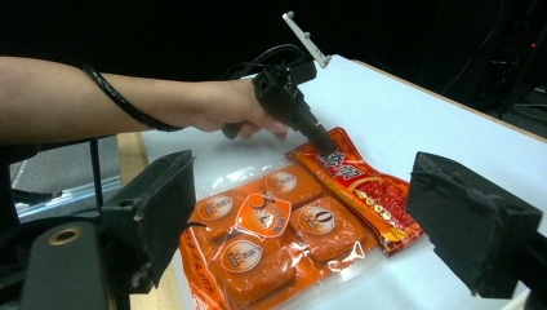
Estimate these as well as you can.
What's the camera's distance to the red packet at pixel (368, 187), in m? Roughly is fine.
~0.32 m

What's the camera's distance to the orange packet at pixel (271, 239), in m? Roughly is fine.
~0.27 m

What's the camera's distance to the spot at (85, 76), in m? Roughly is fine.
~0.31 m

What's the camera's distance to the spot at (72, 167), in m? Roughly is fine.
~1.44 m

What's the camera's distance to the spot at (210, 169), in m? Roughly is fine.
~0.38 m

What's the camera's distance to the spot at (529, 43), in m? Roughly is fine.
~1.54 m

